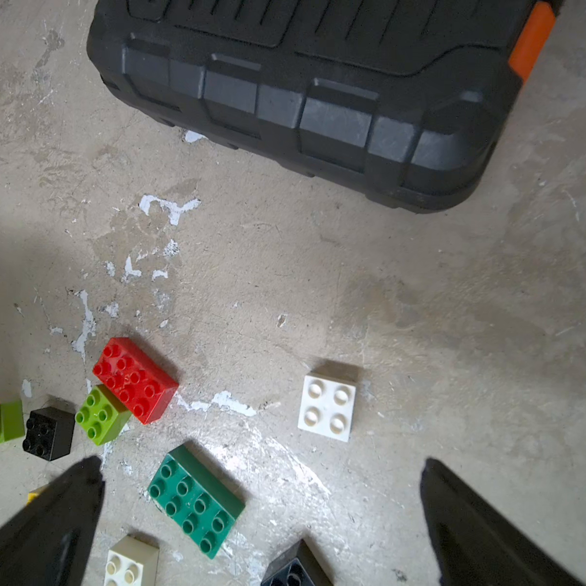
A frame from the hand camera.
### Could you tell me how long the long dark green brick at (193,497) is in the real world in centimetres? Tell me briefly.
Around 6.3 cm long.

